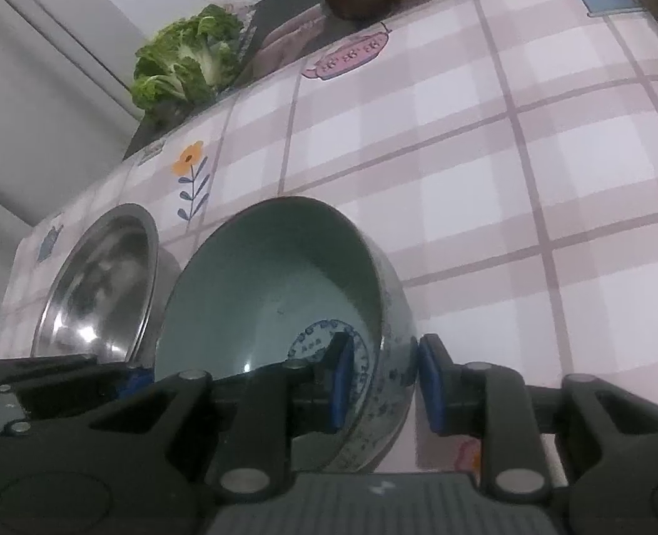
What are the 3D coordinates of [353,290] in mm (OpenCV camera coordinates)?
(10, 9, 186)

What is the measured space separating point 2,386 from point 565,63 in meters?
0.31

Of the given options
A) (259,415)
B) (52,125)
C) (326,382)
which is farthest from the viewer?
(52,125)

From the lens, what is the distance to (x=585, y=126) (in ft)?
0.61

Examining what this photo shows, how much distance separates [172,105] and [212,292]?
46.1cm

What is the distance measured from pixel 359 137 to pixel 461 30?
0.329 feet

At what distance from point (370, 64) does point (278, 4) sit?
393 mm

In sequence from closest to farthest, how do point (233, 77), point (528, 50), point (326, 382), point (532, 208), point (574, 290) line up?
point (326, 382) → point (574, 290) → point (532, 208) → point (528, 50) → point (233, 77)

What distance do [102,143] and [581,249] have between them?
1800 mm

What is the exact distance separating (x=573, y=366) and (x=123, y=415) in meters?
0.14

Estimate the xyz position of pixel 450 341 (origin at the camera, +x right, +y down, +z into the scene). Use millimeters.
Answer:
(49, 31, 183)

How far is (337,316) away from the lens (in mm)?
190

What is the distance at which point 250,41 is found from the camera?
1.886 feet

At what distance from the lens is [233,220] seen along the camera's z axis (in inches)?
7.15

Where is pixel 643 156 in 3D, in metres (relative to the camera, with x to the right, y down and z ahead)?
(0.135, -0.047, 0.164)

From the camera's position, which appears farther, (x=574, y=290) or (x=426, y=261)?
(x=426, y=261)

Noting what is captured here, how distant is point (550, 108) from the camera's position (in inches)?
7.93

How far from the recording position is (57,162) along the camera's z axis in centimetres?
142.9

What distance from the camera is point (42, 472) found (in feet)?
0.18

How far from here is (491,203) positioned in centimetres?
19.9

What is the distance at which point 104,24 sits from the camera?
54.60 inches

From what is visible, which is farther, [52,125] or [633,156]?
[52,125]

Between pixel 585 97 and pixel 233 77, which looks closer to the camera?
pixel 585 97
